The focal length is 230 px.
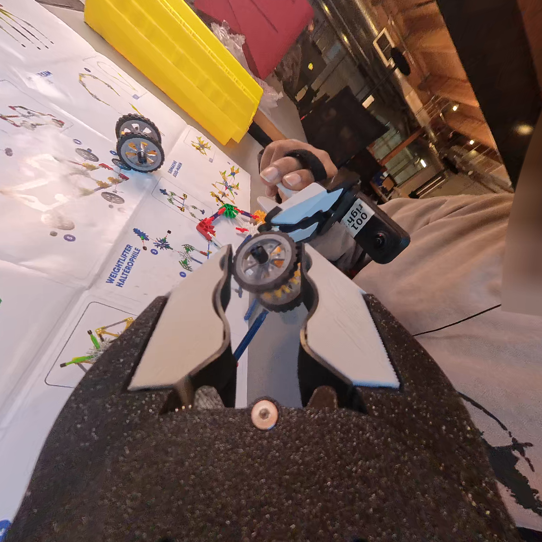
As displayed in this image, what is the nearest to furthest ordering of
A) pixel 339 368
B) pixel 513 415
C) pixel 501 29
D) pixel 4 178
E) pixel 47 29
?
pixel 339 368 → pixel 4 178 → pixel 513 415 → pixel 47 29 → pixel 501 29

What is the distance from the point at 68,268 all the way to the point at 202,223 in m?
0.14

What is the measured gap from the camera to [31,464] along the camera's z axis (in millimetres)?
106

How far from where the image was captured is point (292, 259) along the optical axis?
0.418 ft

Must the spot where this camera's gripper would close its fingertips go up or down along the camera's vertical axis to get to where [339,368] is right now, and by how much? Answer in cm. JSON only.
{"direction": "down", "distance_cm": 4.3}

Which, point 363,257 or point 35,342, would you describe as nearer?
point 35,342

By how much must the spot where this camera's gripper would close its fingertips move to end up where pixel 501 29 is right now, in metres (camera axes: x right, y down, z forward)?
(2.744, -2.858, 2.555)

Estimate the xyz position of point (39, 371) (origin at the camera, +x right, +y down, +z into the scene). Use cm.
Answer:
(-12.7, 5.5, 12.5)

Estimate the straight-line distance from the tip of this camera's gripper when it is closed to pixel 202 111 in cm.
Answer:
41.7

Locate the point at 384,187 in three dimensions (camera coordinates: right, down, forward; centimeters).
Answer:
(234.8, -172.8, 471.1)

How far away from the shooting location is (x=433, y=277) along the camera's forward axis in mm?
295

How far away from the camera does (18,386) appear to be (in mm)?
116

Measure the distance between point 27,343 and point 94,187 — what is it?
148mm

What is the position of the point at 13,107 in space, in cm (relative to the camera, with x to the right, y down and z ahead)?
(-22.3, -14.1, 19.7)

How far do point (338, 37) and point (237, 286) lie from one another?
667.6cm

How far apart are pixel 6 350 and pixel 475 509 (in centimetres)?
19.4

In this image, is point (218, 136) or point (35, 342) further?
point (218, 136)

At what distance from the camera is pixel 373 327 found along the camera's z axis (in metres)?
0.08

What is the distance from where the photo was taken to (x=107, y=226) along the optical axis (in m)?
0.20

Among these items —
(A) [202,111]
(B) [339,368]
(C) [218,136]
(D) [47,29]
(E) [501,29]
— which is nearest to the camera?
(B) [339,368]

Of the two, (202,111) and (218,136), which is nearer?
(202,111)

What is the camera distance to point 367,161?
3215 mm

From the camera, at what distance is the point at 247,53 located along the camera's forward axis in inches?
31.83

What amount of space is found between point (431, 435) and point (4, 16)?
19.28 inches

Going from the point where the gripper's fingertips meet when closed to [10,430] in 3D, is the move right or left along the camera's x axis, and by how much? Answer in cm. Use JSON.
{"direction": "left", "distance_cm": 12.3}

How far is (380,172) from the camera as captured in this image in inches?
175.89

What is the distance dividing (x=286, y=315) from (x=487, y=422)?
8.43 inches
